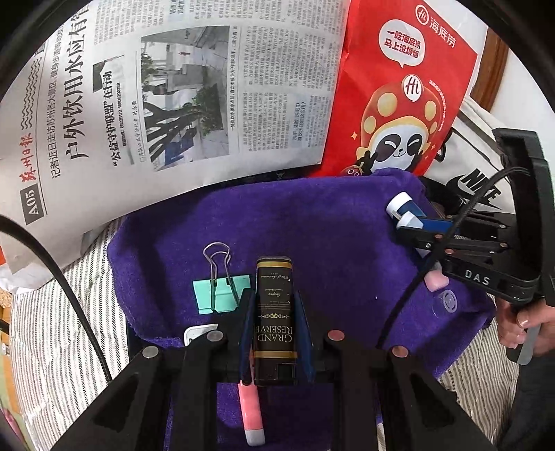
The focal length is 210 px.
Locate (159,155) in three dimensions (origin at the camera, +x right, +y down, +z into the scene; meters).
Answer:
(-0.079, -0.059, 0.124)

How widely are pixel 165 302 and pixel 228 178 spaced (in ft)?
0.355

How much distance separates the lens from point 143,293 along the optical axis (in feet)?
0.404

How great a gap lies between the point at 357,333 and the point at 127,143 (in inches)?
8.62

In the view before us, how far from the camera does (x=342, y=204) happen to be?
0.725 ft

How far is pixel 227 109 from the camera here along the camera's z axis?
13.0 cm

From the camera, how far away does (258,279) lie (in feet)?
0.406

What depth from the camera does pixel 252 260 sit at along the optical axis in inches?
7.03

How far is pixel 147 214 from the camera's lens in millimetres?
157

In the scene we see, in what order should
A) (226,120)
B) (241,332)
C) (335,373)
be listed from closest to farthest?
(335,373), (241,332), (226,120)

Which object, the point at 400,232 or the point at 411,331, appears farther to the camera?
the point at 400,232

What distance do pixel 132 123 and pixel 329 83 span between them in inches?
6.10

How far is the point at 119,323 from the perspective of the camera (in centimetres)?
13.5

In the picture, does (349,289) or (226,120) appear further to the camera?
(349,289)

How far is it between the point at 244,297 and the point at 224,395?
0.078 meters

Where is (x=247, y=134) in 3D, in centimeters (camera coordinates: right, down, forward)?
(-2.0, -8.2, 14.9)

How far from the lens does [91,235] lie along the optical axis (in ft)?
0.534

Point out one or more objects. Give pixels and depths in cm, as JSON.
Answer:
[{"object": "red panda bag", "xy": [399, 97], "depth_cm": 15.8}, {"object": "pink tube", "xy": [252, 416], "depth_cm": 9.7}, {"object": "purple towel", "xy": [330, 226], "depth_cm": 21.0}, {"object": "newspaper", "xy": [156, 104], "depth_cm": 10.5}, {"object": "teal binder clip", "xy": [222, 295], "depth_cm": 14.5}]
